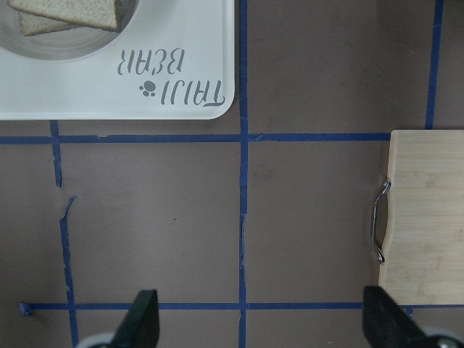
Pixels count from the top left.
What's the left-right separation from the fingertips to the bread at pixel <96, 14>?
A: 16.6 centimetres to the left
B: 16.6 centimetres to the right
A
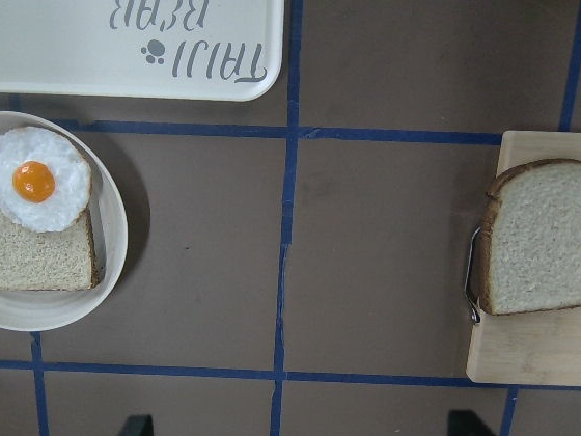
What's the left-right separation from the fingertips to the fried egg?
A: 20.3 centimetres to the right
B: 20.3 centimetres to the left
B
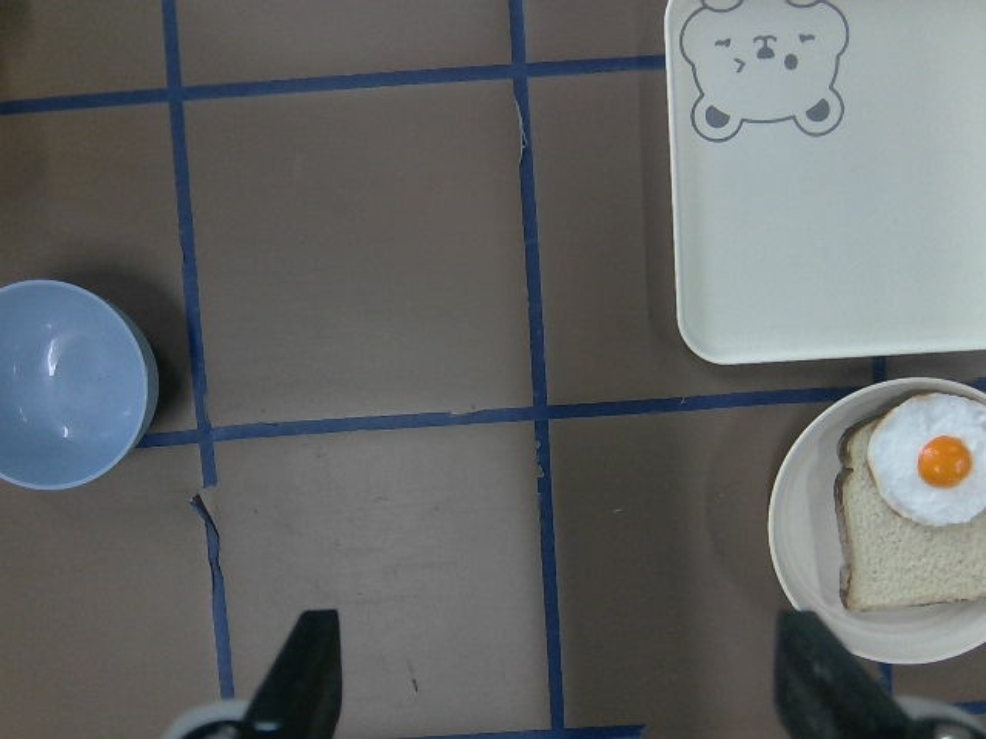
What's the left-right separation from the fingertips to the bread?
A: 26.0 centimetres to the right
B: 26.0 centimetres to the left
A
